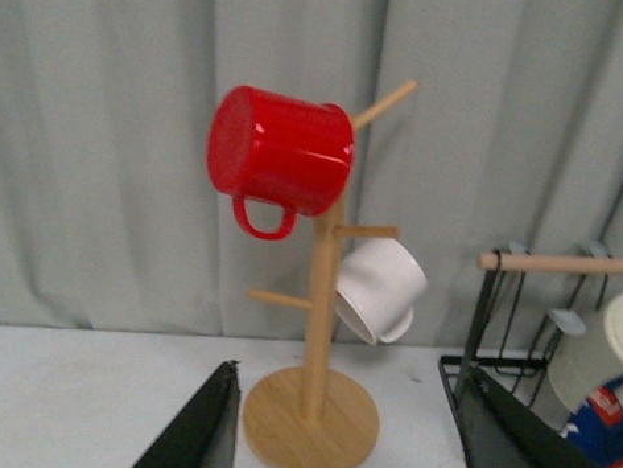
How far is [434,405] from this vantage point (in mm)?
524

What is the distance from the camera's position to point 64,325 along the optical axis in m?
0.578

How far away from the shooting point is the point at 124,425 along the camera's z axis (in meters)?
0.475

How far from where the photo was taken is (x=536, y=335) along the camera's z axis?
1.851 feet

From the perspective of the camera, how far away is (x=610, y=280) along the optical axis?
0.489 metres

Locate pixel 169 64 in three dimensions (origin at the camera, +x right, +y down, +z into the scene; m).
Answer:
(-0.110, -0.132, 0.410)

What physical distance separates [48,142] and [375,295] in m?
0.297

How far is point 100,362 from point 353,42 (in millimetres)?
402

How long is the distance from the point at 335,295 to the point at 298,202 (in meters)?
0.114

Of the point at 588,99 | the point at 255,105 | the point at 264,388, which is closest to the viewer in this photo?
the point at 255,105

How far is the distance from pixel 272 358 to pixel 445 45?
1.152ft

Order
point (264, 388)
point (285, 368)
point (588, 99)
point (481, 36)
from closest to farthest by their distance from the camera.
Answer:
point (481, 36)
point (588, 99)
point (264, 388)
point (285, 368)

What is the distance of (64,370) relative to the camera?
527 millimetres

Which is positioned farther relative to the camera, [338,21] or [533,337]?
[533,337]

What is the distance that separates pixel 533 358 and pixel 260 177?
410 mm

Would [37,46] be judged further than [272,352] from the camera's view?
No

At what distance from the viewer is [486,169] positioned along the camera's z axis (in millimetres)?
462

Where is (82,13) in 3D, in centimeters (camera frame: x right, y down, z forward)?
(-16.6, -15.9, 37.9)

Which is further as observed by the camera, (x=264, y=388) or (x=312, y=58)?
(x=264, y=388)

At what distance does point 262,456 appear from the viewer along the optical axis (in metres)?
0.446

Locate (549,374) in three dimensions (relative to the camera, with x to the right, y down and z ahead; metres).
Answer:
(0.208, 0.123, 0.461)

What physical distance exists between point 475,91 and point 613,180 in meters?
0.160

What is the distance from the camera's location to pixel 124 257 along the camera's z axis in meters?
0.501
